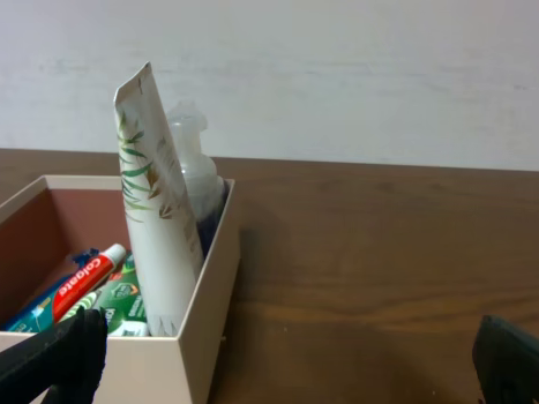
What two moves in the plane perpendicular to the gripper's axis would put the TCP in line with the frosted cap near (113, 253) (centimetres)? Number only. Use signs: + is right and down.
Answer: (-17.6, 12.7)
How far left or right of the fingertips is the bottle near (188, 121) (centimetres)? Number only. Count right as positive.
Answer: -7.4
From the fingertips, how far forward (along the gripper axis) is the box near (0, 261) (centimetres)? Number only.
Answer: 18.9
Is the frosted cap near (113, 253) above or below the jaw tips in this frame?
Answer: above
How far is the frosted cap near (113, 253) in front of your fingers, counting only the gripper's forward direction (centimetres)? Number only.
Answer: 24.6
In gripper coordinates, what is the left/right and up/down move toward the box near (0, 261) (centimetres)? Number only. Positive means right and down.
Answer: (-24.2, 10.0)
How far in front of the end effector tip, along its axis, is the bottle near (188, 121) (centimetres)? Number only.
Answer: 20.2
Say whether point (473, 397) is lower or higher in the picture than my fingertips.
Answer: lower
